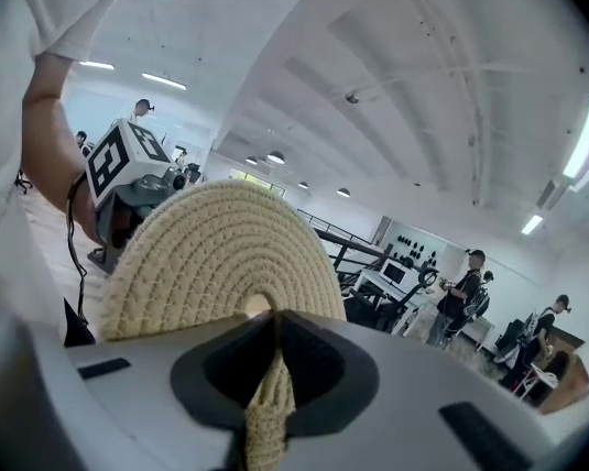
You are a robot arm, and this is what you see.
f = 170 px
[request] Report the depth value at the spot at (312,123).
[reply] around 415 centimeters
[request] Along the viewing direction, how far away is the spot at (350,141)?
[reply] around 435 centimeters
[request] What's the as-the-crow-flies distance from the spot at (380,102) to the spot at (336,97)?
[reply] around 93 centimeters
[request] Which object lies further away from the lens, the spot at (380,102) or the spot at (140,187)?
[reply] the spot at (380,102)
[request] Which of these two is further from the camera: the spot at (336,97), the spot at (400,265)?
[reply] the spot at (336,97)
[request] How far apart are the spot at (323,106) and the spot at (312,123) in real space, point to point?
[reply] around 89 centimeters
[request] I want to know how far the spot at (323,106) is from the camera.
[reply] around 329 centimeters
